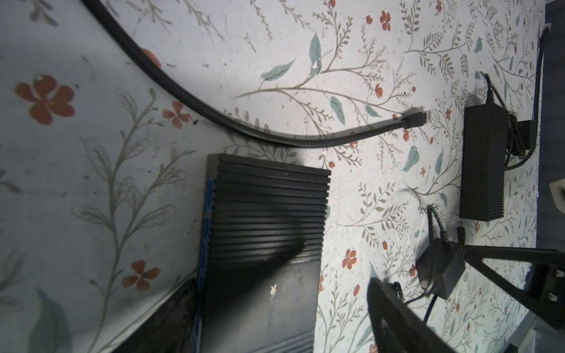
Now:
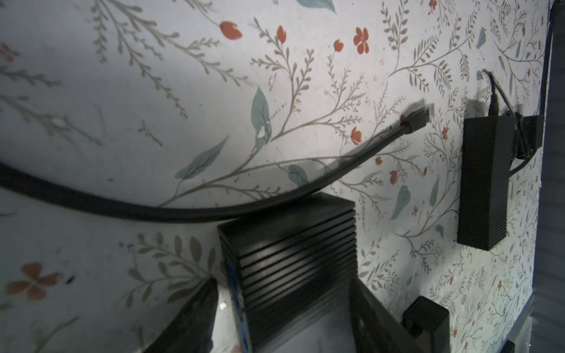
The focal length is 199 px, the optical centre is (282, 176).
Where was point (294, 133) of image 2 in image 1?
[336, 73]
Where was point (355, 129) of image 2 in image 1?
[378, 85]
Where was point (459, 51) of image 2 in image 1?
[460, 50]
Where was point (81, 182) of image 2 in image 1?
[210, 60]
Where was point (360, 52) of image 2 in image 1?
[384, 29]
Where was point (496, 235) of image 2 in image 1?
[494, 211]
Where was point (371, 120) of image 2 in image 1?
[390, 83]
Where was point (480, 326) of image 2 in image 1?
[481, 314]
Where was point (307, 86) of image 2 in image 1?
[347, 42]
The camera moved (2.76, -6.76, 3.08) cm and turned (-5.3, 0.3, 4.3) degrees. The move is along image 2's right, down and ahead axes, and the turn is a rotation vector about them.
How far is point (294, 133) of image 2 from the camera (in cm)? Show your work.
Match in image 1: (336, 73)
Lens distortion: small, but non-square pixels can throw off triangulation
Estimated depth: about 11.4 cm
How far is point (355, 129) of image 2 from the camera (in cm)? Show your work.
Match in image 1: (378, 85)
Lens distortion: small
Corrected for the turn = (378, 85) rotated by (5.3, -0.3, -4.3) degrees = (373, 55)
Parallax in y = 55 - 129 = -74 px
Pixels from centre = 55 - 176 = -121 px
Depth = (focal length * move down - pixels from centre * move ahead) / parallax = (199 * (-6.76) - (-121) * 3.08) / (-74) = (-1345.24 - (-372.68)) / (-74) = -972.56 / (-74) = 13.1 cm
